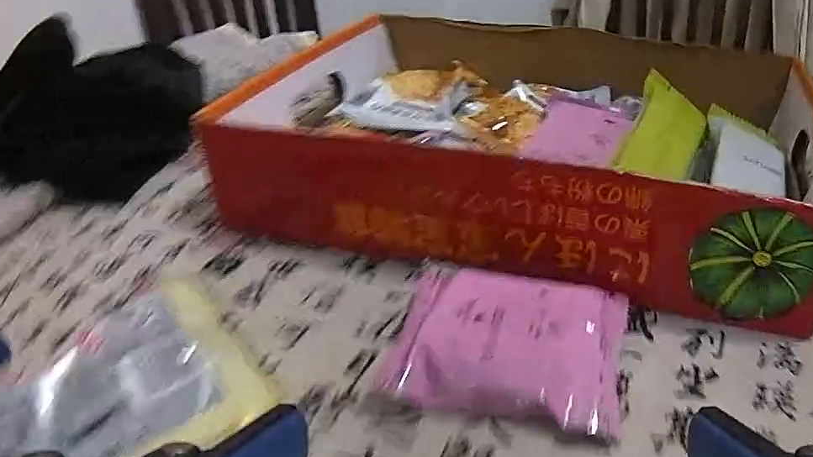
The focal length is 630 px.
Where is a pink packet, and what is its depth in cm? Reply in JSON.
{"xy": [486, 344], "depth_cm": 22.9}
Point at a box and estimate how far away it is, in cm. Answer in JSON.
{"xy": [691, 249], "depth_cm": 24.5}
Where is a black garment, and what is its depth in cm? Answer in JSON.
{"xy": [93, 128], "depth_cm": 38.8}
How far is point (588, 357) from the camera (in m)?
0.229
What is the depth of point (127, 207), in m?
0.355
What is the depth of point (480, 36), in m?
0.446
